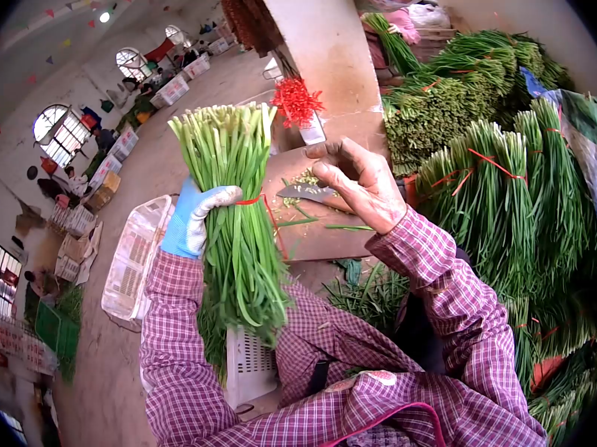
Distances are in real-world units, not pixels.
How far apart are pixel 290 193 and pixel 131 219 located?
1.127 metres

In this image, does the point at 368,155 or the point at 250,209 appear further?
the point at 250,209

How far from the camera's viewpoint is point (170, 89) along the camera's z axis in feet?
9.504

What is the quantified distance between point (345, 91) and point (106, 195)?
325.1cm

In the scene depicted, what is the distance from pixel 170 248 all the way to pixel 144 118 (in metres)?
4.595

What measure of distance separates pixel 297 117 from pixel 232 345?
0.738 metres

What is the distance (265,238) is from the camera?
13.38 inches

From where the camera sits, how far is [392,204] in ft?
0.732

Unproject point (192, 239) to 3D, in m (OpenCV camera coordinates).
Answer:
(-0.138, 0.022, 0.277)

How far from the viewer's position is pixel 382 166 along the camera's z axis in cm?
22.2

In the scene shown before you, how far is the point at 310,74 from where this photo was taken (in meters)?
0.661

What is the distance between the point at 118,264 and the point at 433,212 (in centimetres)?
154.7

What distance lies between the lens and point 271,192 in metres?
0.741

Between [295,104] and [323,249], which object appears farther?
[295,104]

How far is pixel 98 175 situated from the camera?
2.458 metres

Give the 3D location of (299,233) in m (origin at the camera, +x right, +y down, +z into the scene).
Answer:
(0.003, 0.026, 0.613)

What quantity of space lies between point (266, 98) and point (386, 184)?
3.827ft

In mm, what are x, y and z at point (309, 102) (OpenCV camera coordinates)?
(39, -408, 697)

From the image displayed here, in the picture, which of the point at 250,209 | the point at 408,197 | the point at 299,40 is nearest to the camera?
the point at 250,209

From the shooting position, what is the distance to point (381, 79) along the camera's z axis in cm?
119.4

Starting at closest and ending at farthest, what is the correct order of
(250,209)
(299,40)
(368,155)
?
(368,155), (250,209), (299,40)

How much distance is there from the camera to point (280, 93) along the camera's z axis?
0.709 meters

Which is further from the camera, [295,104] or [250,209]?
[295,104]
